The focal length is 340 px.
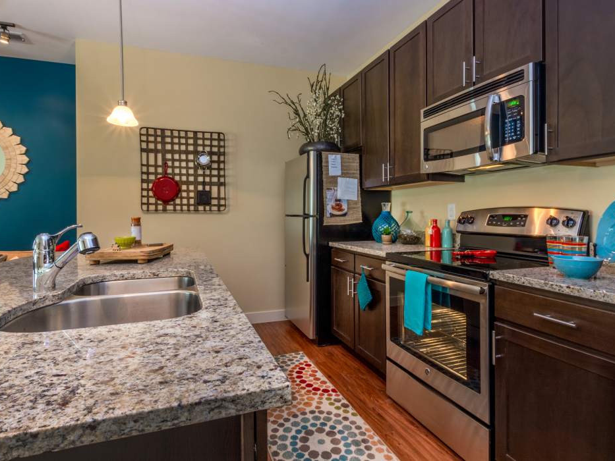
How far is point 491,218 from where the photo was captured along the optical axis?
7.05 ft

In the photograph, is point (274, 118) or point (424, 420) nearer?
point (424, 420)

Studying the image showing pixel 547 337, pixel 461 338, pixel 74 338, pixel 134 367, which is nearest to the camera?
pixel 134 367

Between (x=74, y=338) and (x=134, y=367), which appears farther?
(x=74, y=338)

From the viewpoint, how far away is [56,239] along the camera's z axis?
4.03 feet

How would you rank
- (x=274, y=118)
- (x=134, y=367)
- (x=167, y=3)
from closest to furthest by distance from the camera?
(x=134, y=367) → (x=167, y=3) → (x=274, y=118)

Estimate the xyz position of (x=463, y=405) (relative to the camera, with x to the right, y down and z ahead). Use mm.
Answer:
(705, 797, 1599)

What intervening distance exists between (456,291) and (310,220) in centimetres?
153

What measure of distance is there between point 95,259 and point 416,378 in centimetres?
182

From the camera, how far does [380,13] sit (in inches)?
106

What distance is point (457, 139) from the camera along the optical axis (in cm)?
201

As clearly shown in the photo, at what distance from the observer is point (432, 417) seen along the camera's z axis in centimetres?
178

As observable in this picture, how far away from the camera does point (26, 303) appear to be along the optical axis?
98cm

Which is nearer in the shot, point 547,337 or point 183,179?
point 547,337

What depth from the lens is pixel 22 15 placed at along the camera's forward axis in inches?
102

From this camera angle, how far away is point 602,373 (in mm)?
1120

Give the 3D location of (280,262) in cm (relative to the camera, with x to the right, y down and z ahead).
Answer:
(-30, 34, 370)

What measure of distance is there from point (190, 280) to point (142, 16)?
2354 millimetres

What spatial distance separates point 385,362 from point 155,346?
1899mm

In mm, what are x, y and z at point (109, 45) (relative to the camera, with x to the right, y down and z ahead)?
(-1824, -1708, 3066)

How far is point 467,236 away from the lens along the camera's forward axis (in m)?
2.29

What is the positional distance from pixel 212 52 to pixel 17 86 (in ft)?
6.64

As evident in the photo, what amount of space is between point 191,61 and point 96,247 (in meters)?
2.82
